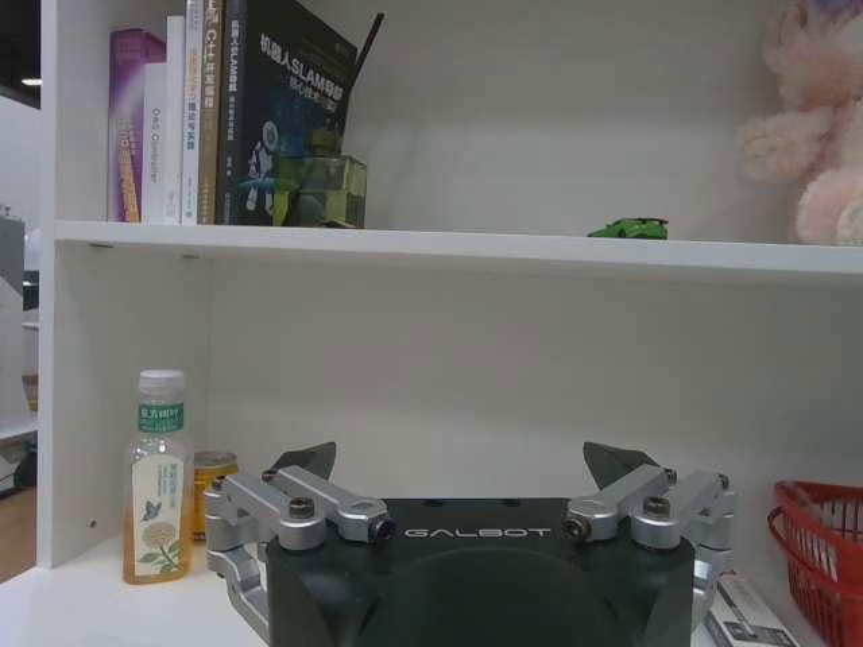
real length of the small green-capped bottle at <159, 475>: 20.5 cm
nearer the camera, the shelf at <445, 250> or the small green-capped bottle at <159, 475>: the shelf
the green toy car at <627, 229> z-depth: 42.6 cm
